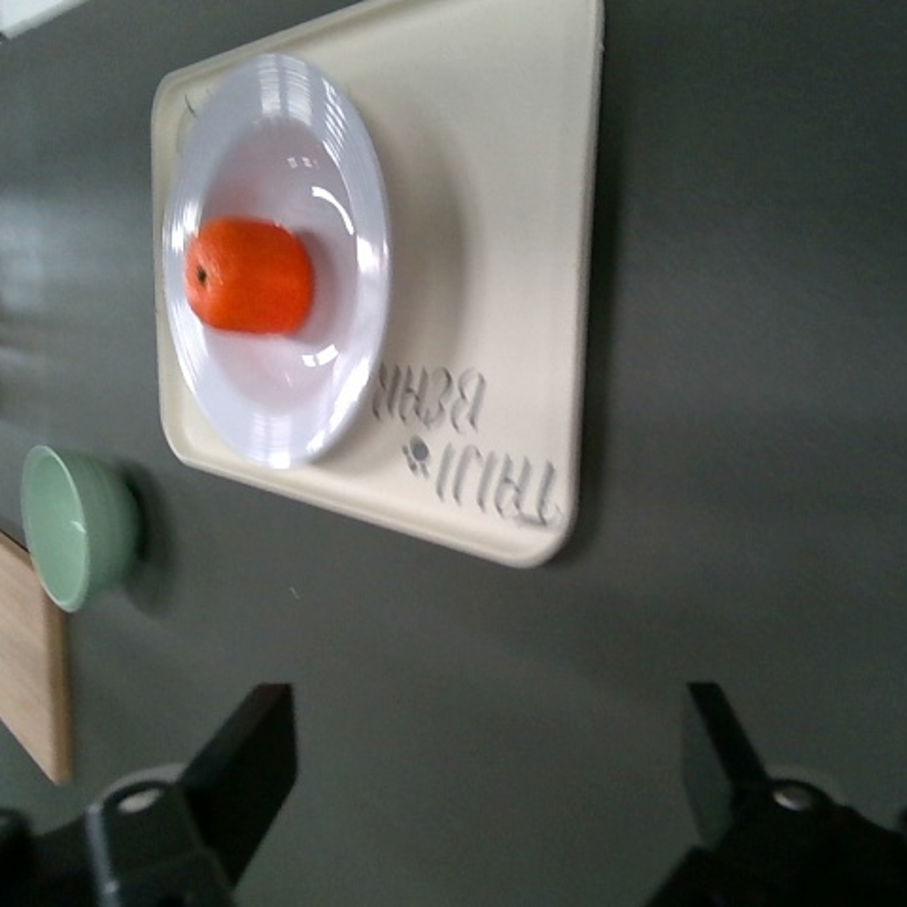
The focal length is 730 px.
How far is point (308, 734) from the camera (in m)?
0.493
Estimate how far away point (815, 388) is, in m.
0.259
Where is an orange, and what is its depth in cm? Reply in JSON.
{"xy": [248, 273], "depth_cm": 39.5}
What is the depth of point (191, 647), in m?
0.593
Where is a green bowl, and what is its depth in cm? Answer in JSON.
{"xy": [102, 509], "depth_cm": 58.2}
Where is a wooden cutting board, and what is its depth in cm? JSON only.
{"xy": [10, 628], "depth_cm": 86.8}
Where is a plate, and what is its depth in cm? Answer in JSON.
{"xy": [278, 146], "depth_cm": 42.6}
